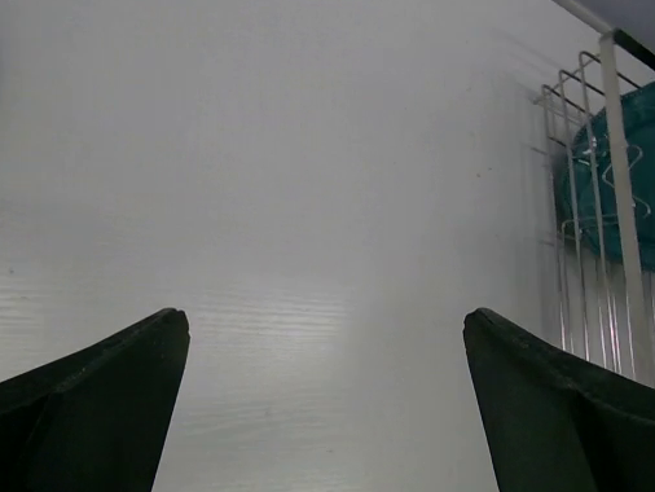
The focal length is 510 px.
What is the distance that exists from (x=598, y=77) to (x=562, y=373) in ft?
2.35

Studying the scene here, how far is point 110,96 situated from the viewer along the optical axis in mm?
320

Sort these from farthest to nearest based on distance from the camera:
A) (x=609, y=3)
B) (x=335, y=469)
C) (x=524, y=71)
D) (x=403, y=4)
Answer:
(x=609, y=3), (x=524, y=71), (x=403, y=4), (x=335, y=469)

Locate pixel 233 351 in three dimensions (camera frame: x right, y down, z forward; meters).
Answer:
(-0.059, 0.067, 0.323)

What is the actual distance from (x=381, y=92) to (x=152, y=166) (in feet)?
0.71

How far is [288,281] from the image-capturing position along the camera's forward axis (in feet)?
1.17

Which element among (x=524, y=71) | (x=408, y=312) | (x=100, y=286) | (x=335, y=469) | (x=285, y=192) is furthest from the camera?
(x=524, y=71)

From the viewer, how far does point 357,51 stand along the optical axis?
1.456ft

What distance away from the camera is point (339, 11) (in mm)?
444

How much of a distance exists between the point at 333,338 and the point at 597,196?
33.5 cm

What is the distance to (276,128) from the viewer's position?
0.38 metres

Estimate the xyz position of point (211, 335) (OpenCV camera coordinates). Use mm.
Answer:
(-72, 56, 318)

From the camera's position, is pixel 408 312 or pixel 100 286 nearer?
pixel 100 286

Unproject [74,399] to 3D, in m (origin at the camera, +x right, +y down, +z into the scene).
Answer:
(-0.045, 0.027, 0.090)

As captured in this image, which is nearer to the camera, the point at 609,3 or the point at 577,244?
the point at 577,244

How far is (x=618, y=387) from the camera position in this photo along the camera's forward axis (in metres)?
0.08

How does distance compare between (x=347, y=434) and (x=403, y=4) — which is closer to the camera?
(x=347, y=434)

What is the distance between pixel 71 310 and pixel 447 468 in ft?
0.97

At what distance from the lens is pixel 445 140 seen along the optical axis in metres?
0.48

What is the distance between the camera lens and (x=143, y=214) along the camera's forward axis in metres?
0.31

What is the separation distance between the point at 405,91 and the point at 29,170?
31.3 cm

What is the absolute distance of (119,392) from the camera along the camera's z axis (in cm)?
10.8

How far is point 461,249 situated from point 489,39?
0.26 metres
